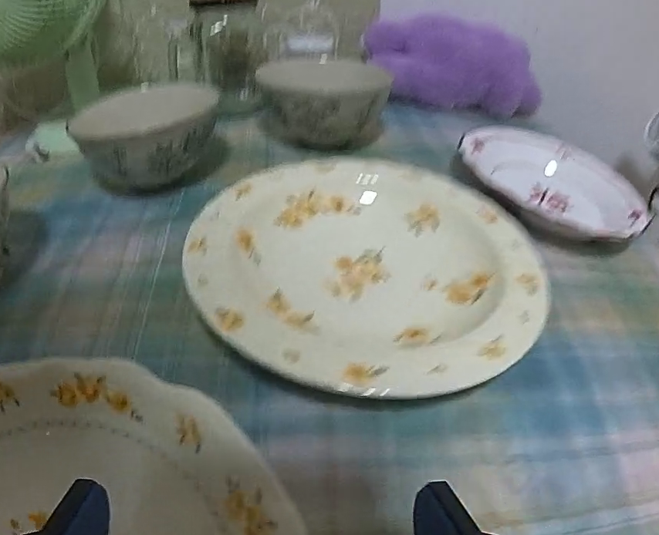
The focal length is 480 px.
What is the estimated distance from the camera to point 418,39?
20.75 inches

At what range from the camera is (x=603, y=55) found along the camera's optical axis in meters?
0.596

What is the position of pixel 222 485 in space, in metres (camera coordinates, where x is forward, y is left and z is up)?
(0.158, 0.038, -0.079)

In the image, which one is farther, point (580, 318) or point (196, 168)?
point (196, 168)

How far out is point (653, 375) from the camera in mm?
245

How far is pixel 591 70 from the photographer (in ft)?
2.010

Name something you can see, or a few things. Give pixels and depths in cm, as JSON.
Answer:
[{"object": "purple plush", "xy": [457, 57], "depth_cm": 51.6}, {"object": "round yellow-flowered plate", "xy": [364, 273], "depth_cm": 28.7}, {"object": "small pink-patterned dish", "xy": [549, 188], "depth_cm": 40.2}]

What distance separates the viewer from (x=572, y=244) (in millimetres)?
345

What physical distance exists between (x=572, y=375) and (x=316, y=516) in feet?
0.540

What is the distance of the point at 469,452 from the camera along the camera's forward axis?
0.201 meters

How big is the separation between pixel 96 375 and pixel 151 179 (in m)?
0.199

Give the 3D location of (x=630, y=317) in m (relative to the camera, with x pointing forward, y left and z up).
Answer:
(0.285, -0.213, -0.023)

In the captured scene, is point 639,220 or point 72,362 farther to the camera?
point 639,220

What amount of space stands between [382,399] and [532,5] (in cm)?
61.3

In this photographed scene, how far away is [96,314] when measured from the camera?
0.842 feet

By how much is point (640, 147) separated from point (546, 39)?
0.909 ft

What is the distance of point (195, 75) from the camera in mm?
469

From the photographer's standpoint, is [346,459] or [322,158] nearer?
[346,459]
